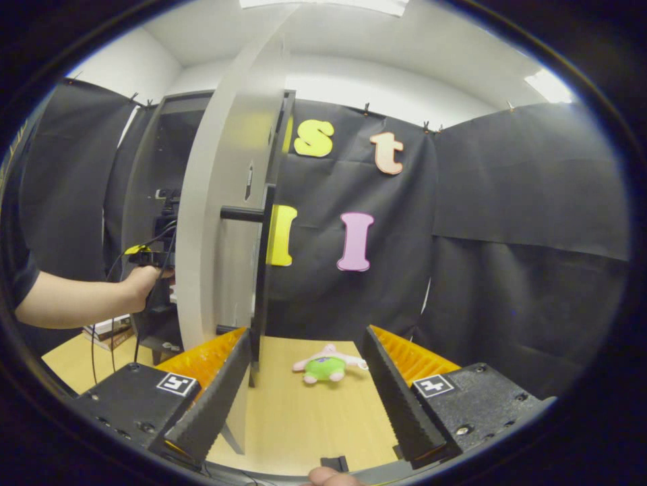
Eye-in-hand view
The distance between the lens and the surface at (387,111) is 37.8 inches.
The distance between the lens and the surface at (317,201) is 34.7 inches.
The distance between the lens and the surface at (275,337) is 32.9 inches.
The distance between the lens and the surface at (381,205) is 35.9 inches.
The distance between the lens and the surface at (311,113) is 35.4 inches.
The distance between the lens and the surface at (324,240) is 34.7 inches.
